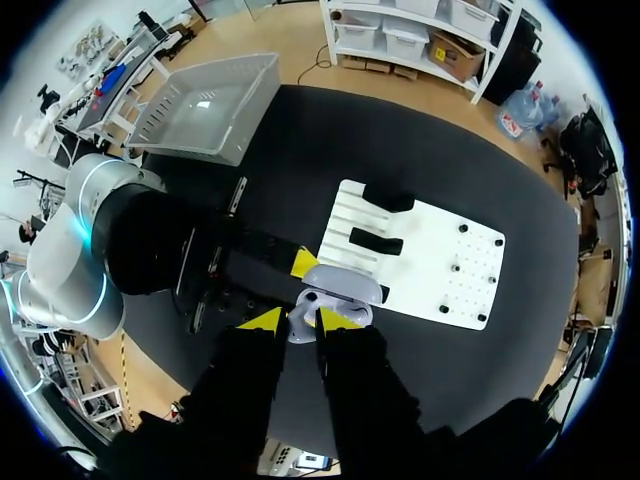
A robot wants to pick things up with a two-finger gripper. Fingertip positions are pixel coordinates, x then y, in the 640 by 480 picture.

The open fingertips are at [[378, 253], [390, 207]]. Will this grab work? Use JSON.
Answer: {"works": false, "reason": "blocked"}

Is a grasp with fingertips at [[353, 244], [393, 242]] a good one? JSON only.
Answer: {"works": false, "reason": "too_narrow"}

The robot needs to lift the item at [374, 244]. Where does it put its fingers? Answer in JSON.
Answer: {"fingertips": [[369, 258], [377, 228]]}

